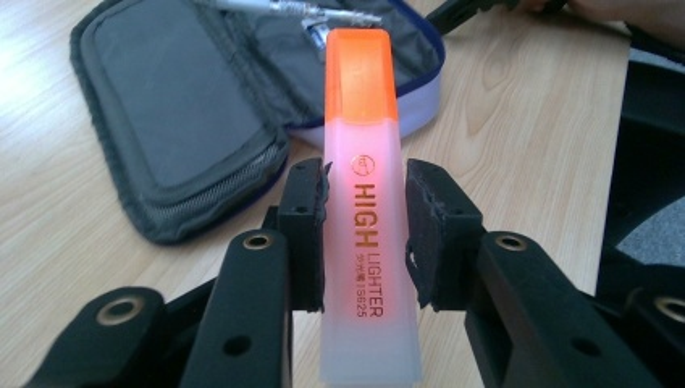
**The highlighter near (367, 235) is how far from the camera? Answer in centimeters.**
10 centimeters.

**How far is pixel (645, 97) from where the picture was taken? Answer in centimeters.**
31 centimeters.

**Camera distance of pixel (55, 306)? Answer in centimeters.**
18 centimeters.

